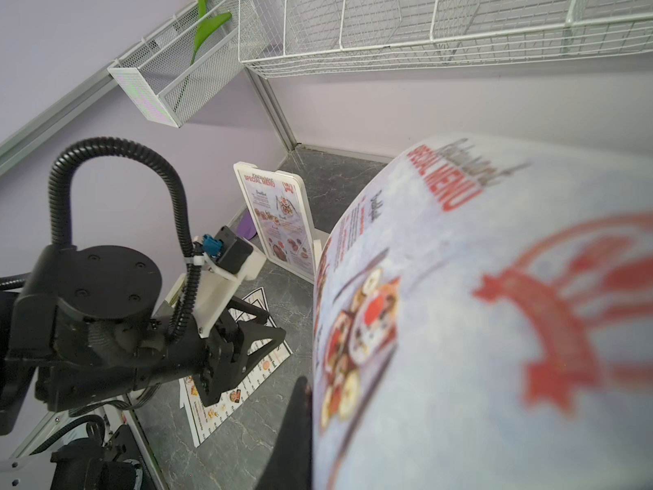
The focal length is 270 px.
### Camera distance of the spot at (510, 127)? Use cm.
45.7 cm

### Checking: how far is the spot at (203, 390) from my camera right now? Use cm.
24.6 cm

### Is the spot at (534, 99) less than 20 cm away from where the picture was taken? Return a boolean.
False

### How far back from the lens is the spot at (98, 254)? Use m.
0.178 m

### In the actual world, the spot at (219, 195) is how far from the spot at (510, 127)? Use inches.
25.5 in

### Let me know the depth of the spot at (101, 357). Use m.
0.161 m

